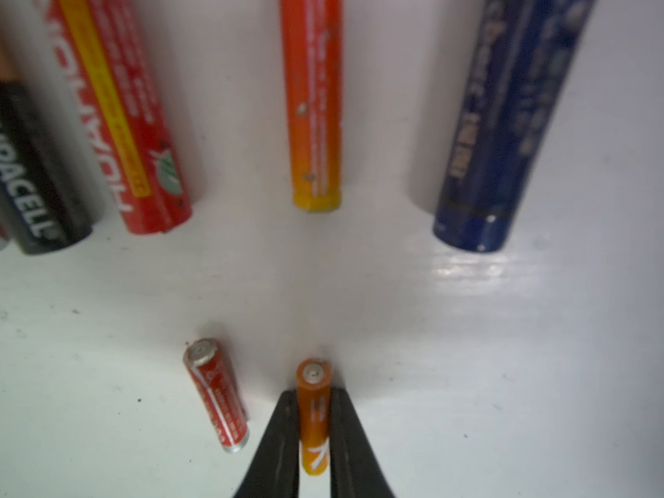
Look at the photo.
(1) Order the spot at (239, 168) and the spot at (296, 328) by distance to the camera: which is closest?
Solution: The spot at (239, 168).
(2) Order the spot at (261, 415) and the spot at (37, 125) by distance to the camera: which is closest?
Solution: The spot at (37, 125).
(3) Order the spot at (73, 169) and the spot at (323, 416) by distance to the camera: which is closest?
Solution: The spot at (73, 169).
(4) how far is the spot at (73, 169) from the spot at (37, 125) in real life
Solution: 0.4 inches.
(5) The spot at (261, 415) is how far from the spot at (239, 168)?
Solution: 3.4 inches.
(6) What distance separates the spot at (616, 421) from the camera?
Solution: 3.5 inches.
